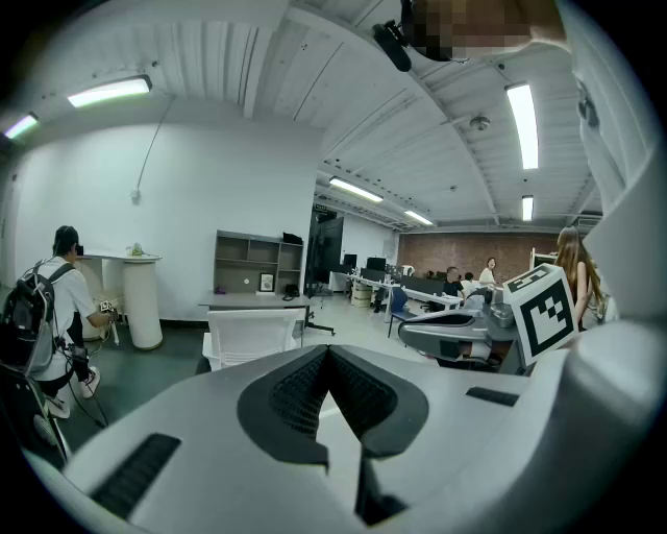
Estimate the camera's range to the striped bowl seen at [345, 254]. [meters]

I don't see any striped bowl in this image.

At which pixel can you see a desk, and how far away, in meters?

[251, 302], 1.26 m

